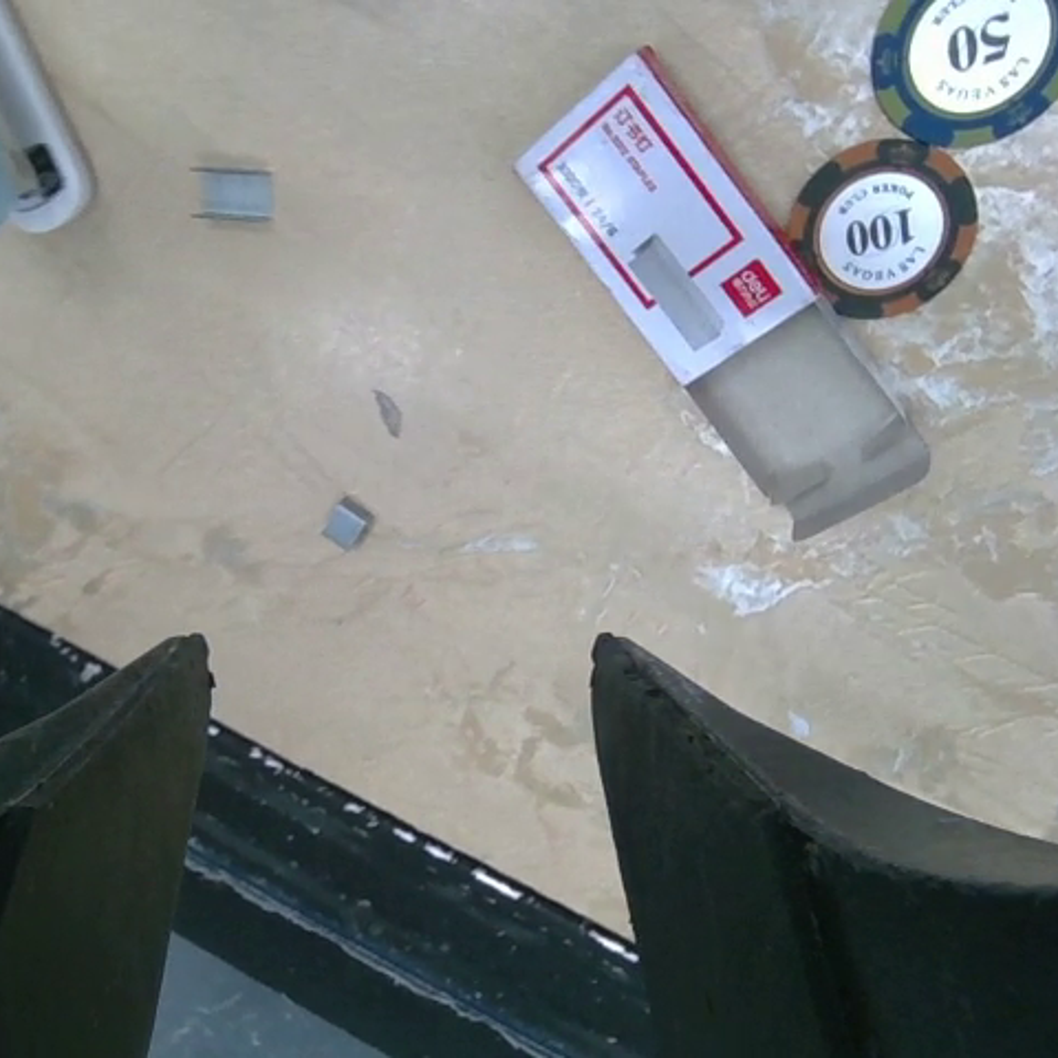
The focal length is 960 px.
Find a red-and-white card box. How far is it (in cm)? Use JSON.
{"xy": [629, 175], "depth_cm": 21.6}
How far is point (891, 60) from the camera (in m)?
0.204
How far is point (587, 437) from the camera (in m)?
0.263
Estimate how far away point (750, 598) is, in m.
0.268
